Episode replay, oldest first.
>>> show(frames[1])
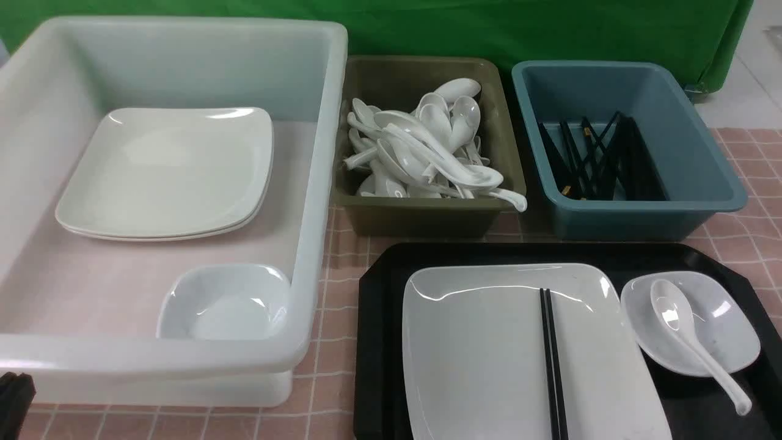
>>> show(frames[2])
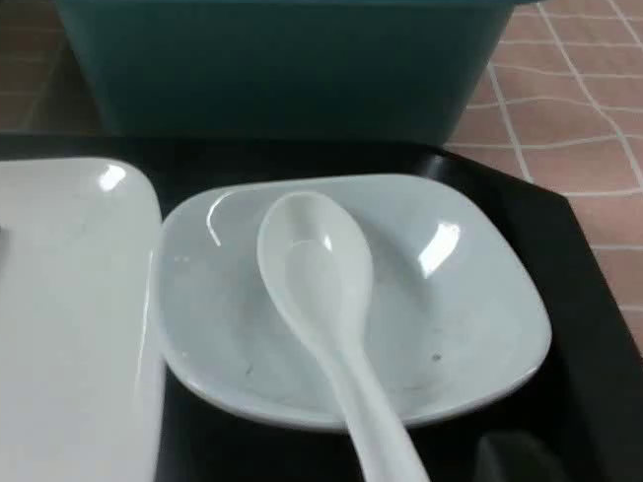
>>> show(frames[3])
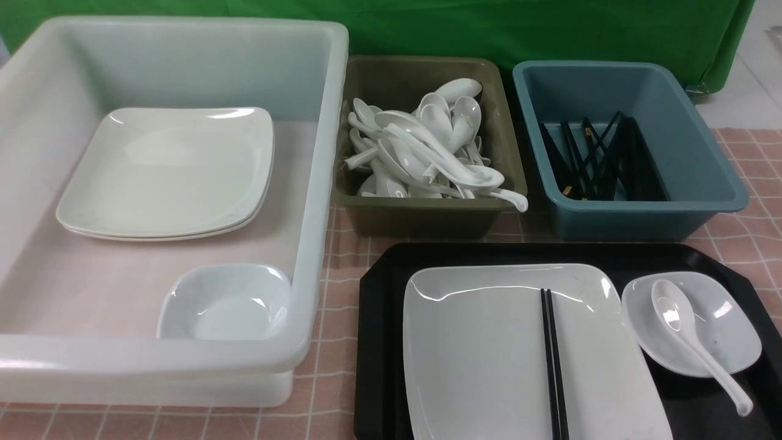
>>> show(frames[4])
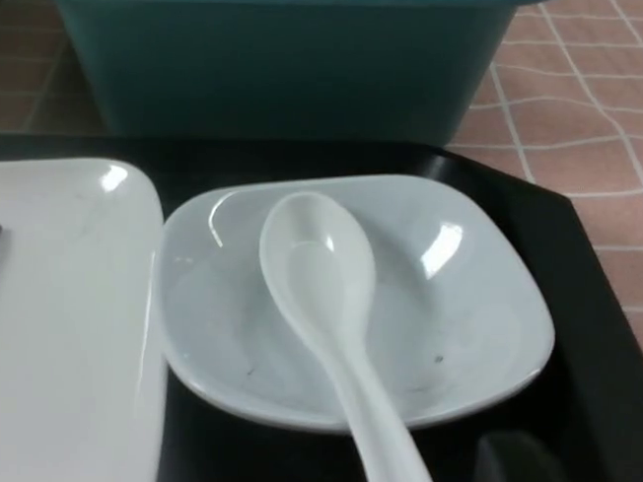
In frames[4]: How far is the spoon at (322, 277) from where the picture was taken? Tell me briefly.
The estimated depth of the spoon at (322, 277) from the camera is 32.8 centimetres.
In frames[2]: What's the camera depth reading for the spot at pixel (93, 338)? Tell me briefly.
The spot at pixel (93, 338) lies at roughly 29.7 centimetres from the camera.
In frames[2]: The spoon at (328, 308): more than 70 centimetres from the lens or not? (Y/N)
N
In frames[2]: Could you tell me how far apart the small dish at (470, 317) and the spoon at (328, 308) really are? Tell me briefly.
The 3D distance between the small dish at (470, 317) and the spoon at (328, 308) comes to 5.0 centimetres.
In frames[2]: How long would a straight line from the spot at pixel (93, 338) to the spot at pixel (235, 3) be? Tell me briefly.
The spot at pixel (93, 338) and the spot at pixel (235, 3) are 14.4 centimetres apart.
